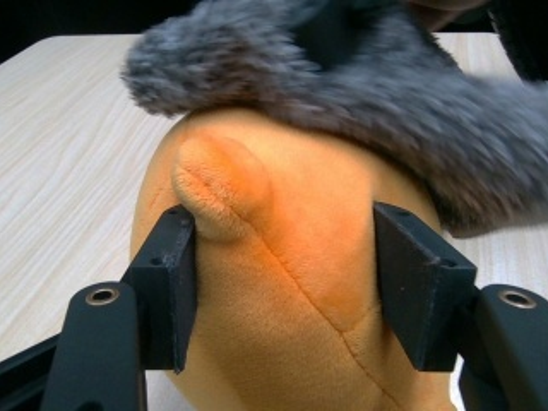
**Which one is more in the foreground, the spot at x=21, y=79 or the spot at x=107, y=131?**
spot at x=107, y=131

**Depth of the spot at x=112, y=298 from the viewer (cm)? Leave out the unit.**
6.3

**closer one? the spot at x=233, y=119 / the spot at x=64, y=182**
spot at x=233, y=119

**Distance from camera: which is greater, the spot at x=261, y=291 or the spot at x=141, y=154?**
spot at x=141, y=154

